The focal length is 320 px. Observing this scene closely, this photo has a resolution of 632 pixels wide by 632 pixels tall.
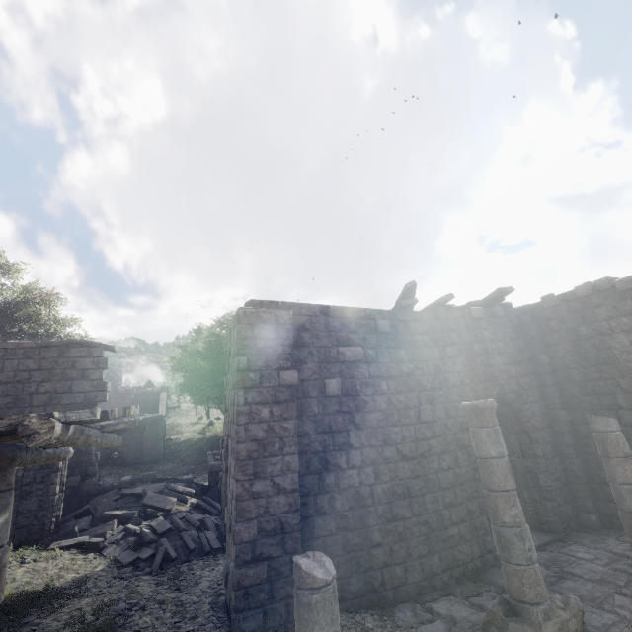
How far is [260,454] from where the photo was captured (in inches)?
257

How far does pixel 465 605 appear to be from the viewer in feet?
21.6

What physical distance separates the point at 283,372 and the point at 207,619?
4899 millimetres

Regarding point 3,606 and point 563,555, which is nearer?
point 3,606

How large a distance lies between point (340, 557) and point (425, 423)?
3.79 meters

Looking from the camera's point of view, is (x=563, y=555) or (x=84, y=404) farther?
(x=84, y=404)

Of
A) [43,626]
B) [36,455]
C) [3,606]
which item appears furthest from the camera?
[3,606]

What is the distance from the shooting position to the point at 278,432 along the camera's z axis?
6.79 meters

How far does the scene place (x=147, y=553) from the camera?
8.62 m

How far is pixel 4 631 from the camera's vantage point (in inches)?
221

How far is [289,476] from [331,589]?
9.10ft

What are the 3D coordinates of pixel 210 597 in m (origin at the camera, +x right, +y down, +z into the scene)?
(-2.32, 6.22, 6.97)

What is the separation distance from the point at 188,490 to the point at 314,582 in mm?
11560

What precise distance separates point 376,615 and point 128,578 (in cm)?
590

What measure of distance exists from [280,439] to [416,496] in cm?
385

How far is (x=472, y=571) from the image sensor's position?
7539 millimetres

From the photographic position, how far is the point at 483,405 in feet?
18.3

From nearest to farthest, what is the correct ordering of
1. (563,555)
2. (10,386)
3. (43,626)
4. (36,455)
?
1. (36,455)
2. (43,626)
3. (563,555)
4. (10,386)

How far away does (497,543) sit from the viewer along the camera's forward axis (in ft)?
17.1

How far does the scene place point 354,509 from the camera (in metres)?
7.18

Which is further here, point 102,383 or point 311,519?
point 102,383

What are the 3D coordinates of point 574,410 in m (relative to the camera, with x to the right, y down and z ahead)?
(8.11, 2.96, 9.93)

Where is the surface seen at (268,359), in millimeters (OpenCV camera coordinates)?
(-1083, 994, 7145)
